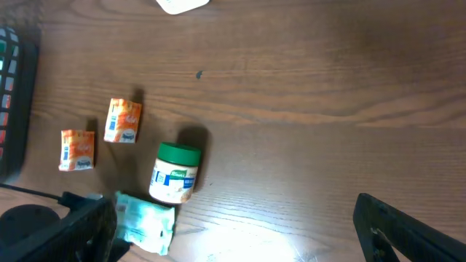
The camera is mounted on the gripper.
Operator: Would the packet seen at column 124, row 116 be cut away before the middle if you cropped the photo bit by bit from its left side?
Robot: yes
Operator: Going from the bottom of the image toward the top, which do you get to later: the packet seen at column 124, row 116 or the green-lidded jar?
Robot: the packet
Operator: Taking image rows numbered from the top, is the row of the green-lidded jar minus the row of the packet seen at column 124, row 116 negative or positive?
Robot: positive
